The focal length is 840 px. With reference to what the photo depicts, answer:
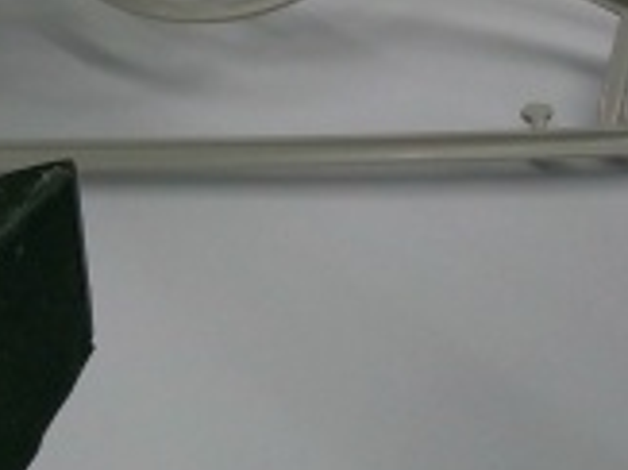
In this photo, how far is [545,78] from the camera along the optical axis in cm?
30.0

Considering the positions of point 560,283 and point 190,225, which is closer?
point 560,283

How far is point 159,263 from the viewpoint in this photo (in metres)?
0.262

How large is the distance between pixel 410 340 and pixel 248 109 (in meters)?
0.109

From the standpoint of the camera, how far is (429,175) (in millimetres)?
276

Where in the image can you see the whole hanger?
(206, 148)

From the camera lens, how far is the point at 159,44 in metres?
0.326

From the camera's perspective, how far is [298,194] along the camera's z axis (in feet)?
0.903

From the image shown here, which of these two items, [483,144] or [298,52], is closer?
[483,144]

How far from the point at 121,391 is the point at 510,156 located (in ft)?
0.461

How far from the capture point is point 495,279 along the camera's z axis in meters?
0.250

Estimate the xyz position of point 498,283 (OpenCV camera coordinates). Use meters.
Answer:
(0.055, 0.014, 0.249)

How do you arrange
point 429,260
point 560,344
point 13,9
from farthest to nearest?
point 13,9
point 429,260
point 560,344

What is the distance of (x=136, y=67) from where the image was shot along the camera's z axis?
319 mm

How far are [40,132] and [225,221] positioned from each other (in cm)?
8.1

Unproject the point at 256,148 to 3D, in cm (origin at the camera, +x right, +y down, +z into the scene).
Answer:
(-1.9, -3.0, 28.3)

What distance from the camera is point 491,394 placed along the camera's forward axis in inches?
8.95

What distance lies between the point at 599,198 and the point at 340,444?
11.5 cm
